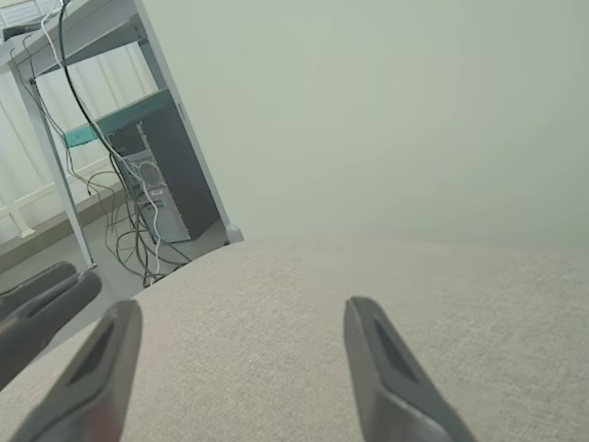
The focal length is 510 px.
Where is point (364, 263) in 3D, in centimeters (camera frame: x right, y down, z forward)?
(5.9, 3.7, 44.9)

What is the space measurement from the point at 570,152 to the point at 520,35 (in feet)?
0.449

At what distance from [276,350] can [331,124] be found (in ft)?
1.644

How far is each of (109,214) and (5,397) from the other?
1.635 metres

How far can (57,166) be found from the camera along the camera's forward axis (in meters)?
1.515

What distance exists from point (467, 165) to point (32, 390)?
564 millimetres

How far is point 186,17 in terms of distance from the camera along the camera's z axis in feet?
2.877

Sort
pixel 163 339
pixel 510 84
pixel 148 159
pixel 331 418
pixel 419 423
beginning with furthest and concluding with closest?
pixel 148 159 > pixel 510 84 > pixel 163 339 > pixel 331 418 > pixel 419 423

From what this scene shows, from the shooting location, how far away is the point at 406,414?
78mm

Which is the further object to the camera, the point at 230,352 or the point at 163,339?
the point at 163,339

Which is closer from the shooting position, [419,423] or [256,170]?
[419,423]

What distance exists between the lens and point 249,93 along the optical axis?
0.869 meters

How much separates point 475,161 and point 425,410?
0.635 meters

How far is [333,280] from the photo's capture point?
0.428 meters

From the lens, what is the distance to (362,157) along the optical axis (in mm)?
778

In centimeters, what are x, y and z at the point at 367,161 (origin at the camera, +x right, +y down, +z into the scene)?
(10.4, -8.6, 77.6)

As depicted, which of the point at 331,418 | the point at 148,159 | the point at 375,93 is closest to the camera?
the point at 331,418

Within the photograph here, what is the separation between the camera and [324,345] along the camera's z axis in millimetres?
336

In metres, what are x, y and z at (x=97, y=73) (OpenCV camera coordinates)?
(-0.865, -0.646, 2.191)

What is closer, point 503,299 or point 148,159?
point 503,299

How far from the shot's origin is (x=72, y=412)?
0.235ft

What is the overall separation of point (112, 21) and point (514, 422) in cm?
99.9

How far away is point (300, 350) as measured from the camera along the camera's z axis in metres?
0.339
